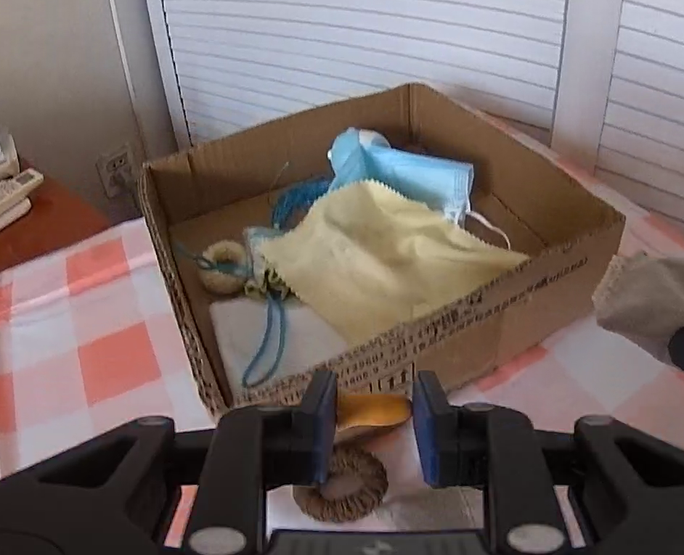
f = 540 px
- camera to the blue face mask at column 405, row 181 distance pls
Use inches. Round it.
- roughly 15 inches
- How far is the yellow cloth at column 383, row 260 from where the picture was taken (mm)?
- roughly 343 millimetres
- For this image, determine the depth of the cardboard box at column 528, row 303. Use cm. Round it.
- roughly 28 centimetres
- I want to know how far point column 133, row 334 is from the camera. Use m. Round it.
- roughly 0.36 metres
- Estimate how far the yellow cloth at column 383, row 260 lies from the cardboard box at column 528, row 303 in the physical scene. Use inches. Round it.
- roughly 4 inches
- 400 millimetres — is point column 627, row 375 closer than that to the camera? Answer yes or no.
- yes
